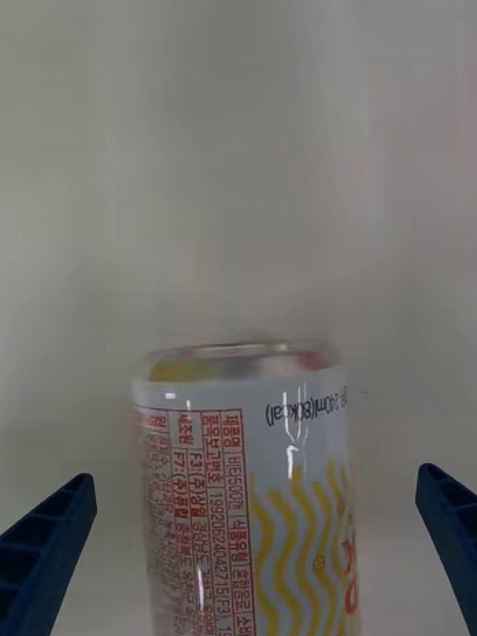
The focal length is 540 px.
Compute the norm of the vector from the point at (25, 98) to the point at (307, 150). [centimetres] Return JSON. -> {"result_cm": 8.7}
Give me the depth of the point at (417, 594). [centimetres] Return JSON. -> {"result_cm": 15.8}
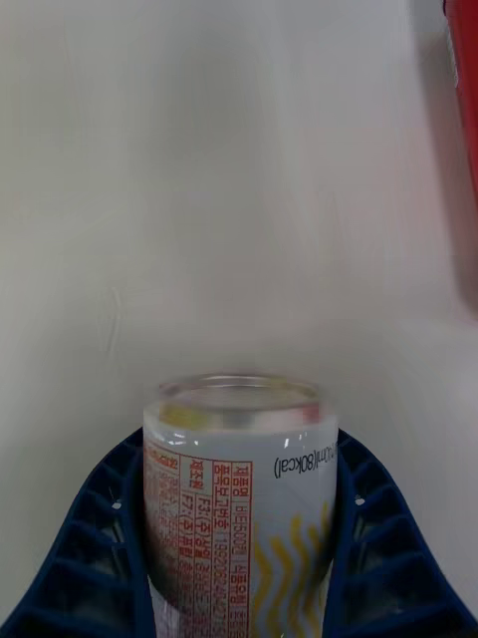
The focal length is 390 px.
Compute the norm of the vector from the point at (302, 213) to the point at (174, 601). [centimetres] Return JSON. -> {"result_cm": 11.6}
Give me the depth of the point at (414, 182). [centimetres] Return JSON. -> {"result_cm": 13.1}
